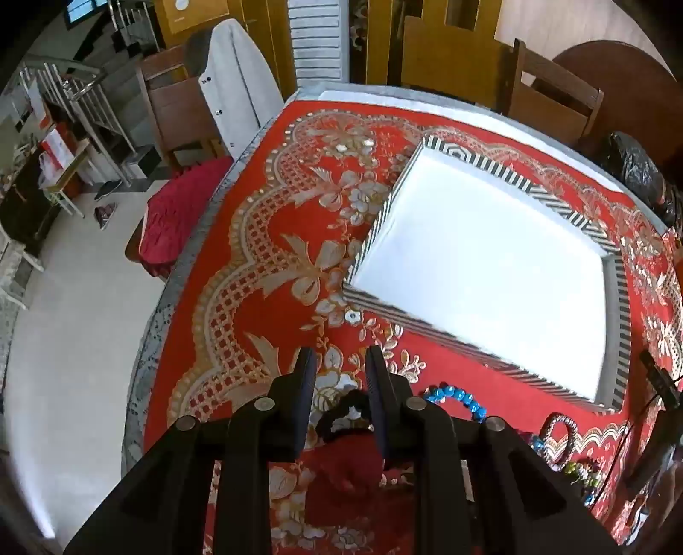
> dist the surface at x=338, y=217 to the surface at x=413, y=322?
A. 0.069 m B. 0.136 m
B. 0.136 m
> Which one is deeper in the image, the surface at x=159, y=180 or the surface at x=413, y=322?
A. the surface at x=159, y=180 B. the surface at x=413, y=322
A. the surface at x=159, y=180
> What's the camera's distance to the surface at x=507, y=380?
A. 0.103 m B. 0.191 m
B. 0.191 m
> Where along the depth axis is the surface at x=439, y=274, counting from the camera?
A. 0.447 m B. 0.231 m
B. 0.231 m
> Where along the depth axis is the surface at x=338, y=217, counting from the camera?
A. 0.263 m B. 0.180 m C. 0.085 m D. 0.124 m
A. 0.263 m
